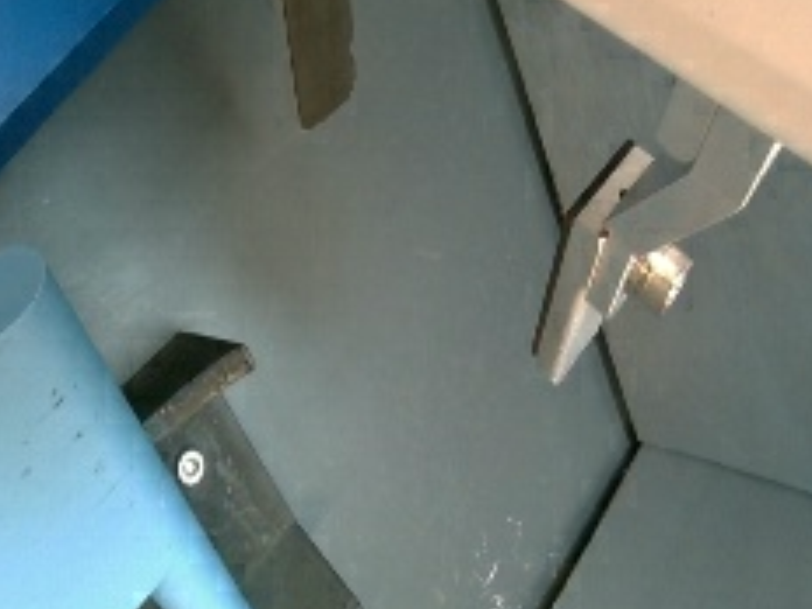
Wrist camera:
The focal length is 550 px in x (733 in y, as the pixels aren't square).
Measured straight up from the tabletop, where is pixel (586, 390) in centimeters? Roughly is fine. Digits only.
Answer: 0
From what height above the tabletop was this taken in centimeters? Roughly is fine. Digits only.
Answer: 22
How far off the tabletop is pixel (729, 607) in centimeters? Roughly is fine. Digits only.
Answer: 7
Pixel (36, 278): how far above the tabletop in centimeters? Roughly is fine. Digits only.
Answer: 10
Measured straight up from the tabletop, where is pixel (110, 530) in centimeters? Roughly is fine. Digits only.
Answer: 8
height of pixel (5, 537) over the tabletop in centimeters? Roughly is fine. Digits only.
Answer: 9
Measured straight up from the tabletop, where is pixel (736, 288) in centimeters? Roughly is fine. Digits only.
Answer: 7
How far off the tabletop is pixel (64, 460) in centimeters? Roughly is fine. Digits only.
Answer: 9
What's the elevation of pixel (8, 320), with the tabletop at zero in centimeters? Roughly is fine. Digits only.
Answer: 11
